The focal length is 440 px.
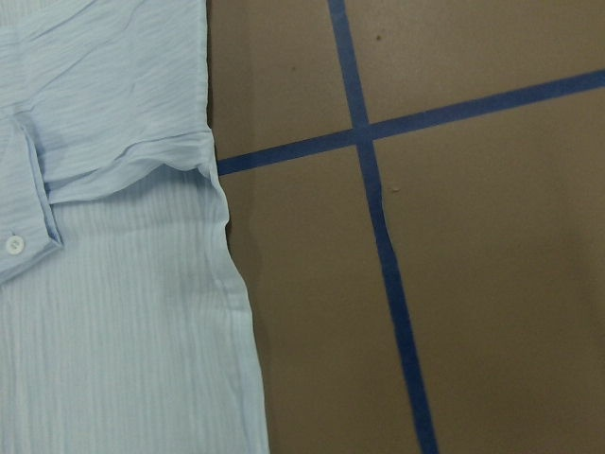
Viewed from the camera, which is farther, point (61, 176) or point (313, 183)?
point (61, 176)

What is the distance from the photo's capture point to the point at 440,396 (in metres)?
0.234

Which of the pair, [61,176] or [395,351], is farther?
[61,176]

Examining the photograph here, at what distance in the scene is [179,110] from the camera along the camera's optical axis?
265mm

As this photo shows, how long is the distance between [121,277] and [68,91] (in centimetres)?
13.5

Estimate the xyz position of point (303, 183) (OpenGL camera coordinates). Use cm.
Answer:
(0.0, 2.6, -26.3)

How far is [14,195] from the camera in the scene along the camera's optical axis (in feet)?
0.955

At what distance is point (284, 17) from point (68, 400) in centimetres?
27.6

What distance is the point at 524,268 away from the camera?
0.235 m

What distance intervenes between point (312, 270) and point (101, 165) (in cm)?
15.2

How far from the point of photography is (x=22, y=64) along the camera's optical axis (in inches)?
12.18

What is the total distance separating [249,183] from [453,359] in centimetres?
15.4

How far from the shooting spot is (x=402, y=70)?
0.261m

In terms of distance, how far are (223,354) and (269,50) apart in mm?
189

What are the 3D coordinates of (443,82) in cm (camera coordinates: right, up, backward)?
(8.2, 8.3, -25.5)

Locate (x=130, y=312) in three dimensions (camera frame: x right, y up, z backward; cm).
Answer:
(-10.7, -5.4, -27.1)

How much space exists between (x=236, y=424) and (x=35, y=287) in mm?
159

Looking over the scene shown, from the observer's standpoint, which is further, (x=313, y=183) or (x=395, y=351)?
(x=313, y=183)

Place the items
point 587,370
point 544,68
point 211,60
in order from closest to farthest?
point 587,370, point 544,68, point 211,60

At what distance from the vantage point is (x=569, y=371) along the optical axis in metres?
0.224

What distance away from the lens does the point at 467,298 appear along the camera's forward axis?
23.8 centimetres

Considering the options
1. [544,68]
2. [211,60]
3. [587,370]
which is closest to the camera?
[587,370]

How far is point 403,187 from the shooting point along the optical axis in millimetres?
252
